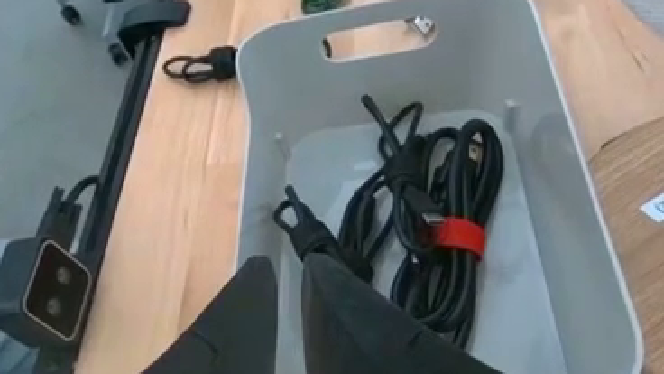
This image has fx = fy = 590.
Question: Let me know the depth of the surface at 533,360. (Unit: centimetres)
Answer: 26 cm from the camera.

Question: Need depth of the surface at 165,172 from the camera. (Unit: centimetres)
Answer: I'd estimate 37 cm.

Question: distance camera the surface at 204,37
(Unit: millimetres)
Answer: I'd estimate 442 mm.

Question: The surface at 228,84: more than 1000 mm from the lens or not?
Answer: nope

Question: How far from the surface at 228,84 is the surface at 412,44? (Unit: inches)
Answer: Estimated: 5 in.

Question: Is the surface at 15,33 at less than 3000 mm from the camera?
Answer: yep

